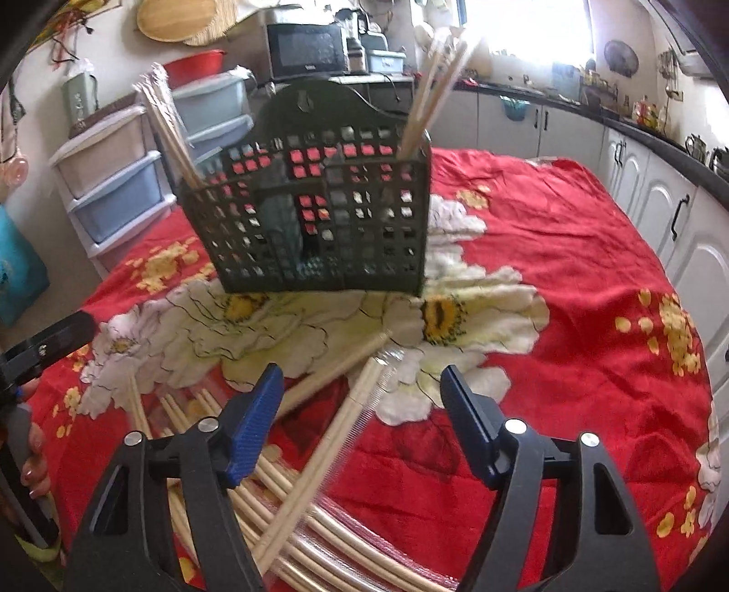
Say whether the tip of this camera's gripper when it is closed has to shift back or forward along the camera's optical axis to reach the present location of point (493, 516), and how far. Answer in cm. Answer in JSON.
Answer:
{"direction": "back", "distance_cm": 8.7}

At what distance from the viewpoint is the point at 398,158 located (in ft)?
0.476

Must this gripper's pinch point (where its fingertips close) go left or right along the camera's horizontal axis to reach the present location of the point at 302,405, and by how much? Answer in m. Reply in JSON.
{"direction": "left", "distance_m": 0.036}

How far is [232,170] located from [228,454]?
23.7 centimetres

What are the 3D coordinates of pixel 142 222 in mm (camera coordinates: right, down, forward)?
(-669, -237, 637)

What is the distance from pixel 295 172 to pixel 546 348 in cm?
24.0

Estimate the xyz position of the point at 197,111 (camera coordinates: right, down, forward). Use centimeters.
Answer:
(-51.4, -59.0, 61.2)

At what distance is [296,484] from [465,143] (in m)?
1.977

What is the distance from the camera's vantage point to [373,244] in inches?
7.40

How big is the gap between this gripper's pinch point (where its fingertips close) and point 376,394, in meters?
0.034

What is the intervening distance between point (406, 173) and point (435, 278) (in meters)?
0.099

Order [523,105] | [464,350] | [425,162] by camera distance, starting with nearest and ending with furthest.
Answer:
[425,162], [464,350], [523,105]

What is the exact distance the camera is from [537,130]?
3.952 ft

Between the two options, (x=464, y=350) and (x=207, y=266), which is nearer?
(x=464, y=350)

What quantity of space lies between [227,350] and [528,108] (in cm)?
186.0

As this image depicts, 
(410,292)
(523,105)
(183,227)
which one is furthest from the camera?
(523,105)

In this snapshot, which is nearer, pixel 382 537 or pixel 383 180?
pixel 382 537

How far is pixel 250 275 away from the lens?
0.709 ft

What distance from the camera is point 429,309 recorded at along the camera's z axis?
188mm

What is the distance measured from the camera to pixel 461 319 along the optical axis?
0.183 meters

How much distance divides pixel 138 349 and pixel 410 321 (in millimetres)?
242

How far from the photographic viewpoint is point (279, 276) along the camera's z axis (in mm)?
213

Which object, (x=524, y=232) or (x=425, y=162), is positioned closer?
(x=425, y=162)

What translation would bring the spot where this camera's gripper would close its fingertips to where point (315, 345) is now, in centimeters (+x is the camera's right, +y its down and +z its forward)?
(-3.2, -0.6, 5.3)

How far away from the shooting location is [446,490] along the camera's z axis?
0.364 feet

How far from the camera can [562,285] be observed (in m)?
0.195

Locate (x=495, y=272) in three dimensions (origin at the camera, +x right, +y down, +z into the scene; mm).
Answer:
(110, -23, 211)
